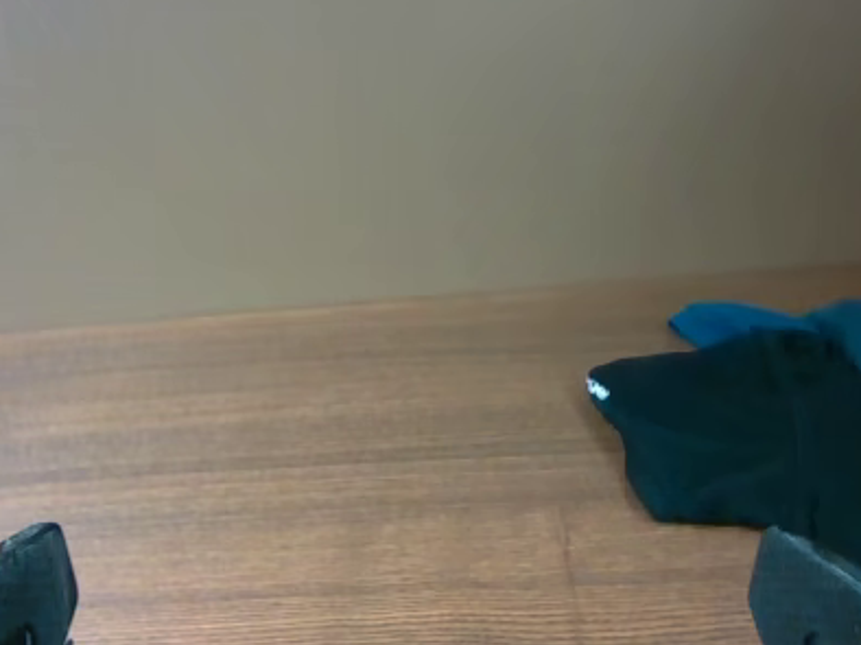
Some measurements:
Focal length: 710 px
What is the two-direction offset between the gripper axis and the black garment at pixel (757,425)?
182mm to the right, then 156mm down

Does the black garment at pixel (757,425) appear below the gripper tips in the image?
no

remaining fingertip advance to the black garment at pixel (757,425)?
260mm

